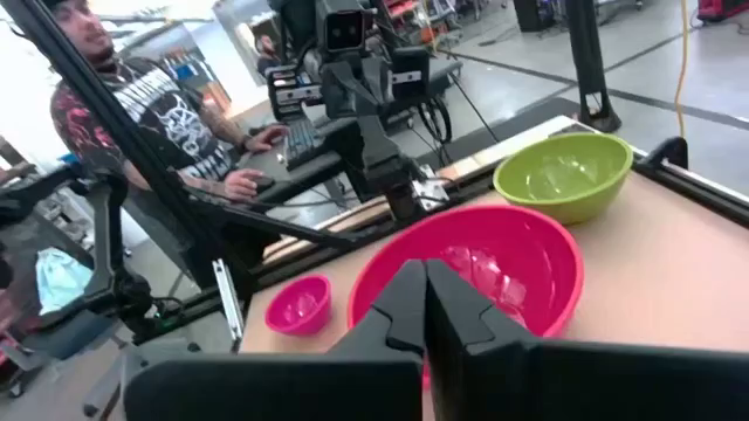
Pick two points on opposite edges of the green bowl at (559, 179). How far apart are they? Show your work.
Physical size ≈ 17.5 cm
Edge pixels: (517, 152), (618, 191)
Size in the image = sqrt((618 - 517)^2 + (191 - 152)^2) = 108 px
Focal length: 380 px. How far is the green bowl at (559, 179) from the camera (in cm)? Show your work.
Depth = focal length * physical size / size in the image = 380 * 17.5 / 108 = 61.6 cm
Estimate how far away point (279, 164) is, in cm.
130.8
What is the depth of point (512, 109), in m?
3.250
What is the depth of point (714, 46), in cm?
281.2
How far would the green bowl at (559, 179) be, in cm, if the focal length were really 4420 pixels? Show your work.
Depth = focal length * physical size / size in the image = 4420 * 17.5 / 108 = 716.2 cm
